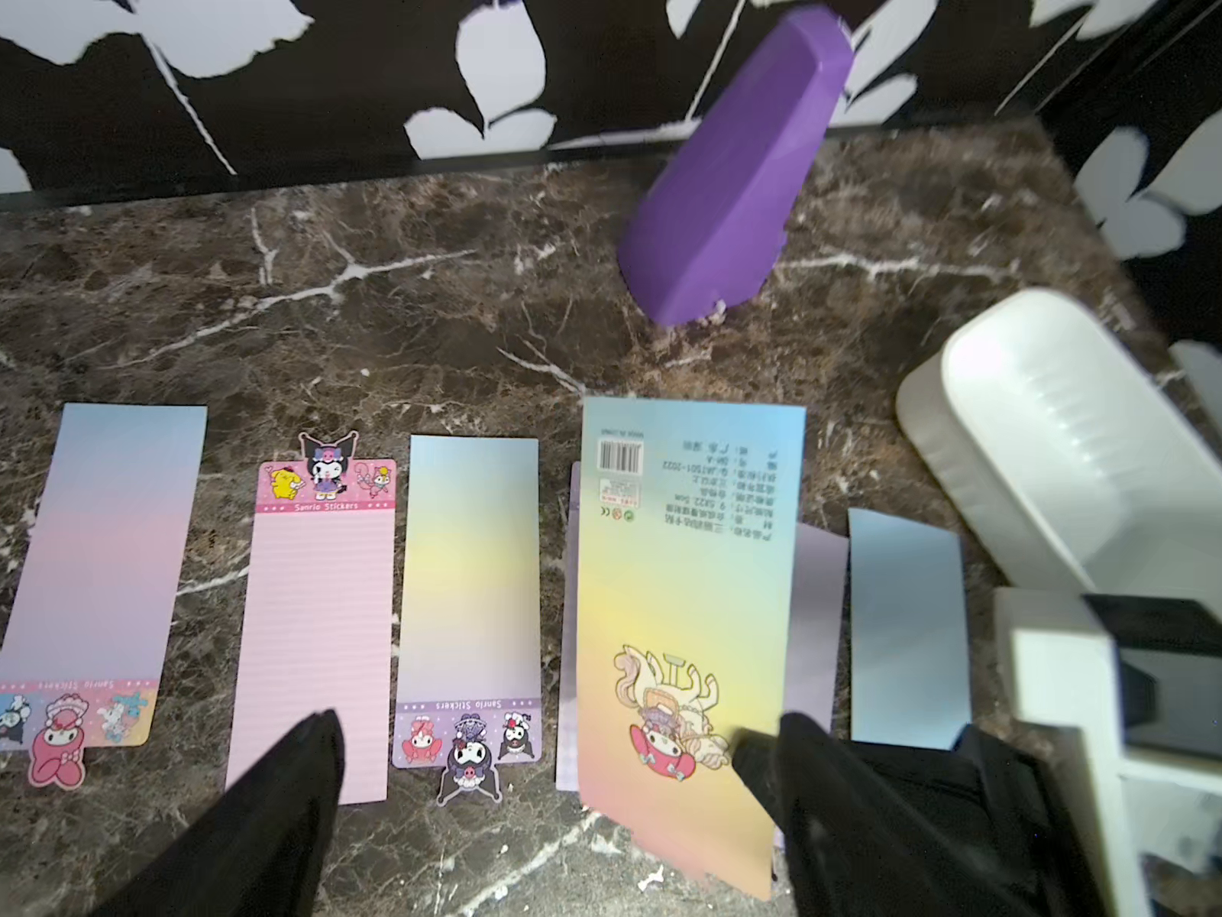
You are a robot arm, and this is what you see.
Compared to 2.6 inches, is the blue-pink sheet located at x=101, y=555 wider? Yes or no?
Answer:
yes
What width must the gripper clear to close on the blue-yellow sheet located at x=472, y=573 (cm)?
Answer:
9.5
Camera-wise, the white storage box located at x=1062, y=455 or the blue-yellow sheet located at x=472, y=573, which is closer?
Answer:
blue-yellow sheet
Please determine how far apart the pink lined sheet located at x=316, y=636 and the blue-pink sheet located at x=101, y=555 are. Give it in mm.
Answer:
150
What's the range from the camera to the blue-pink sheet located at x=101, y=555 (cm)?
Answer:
33.8
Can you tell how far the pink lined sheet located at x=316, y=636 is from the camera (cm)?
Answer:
33.9
